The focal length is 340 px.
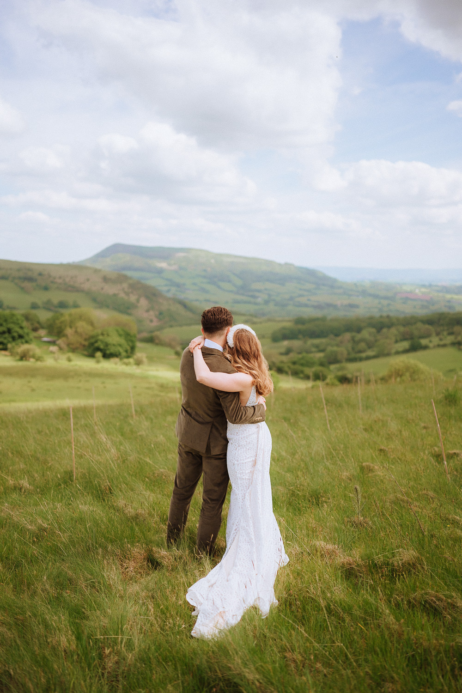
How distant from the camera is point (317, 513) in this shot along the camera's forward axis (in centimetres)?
416

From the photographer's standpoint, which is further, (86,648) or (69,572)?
(69,572)

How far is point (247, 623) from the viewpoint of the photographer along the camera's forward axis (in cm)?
255

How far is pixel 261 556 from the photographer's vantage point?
3.11 meters

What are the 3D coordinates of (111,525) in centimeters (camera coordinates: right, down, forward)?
(-141, 212, 405)

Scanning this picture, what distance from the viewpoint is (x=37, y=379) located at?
27.6 m

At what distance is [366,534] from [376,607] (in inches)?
43.6

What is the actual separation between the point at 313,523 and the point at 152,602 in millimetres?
1963

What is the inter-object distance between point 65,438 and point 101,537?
433 centimetres

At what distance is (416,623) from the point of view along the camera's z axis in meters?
2.41

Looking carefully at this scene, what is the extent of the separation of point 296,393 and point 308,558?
12.0 meters

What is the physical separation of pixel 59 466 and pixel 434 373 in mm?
24949

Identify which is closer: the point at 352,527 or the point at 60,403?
the point at 352,527

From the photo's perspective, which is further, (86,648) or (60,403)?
(60,403)

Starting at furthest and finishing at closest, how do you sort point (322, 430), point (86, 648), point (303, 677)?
1. point (322, 430)
2. point (86, 648)
3. point (303, 677)

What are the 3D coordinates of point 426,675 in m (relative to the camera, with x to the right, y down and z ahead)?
(1.15, 1.93, 2.02)

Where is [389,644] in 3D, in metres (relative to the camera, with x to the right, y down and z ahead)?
(1.02, 1.92, 2.22)

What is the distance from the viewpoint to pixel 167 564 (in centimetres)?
329

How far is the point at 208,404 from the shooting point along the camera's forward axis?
132 inches

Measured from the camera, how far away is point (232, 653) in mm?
2188

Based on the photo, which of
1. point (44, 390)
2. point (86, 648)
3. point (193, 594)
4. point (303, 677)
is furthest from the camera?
point (44, 390)

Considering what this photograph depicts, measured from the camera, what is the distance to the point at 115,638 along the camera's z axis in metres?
2.43

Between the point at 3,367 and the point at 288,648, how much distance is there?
3537 cm
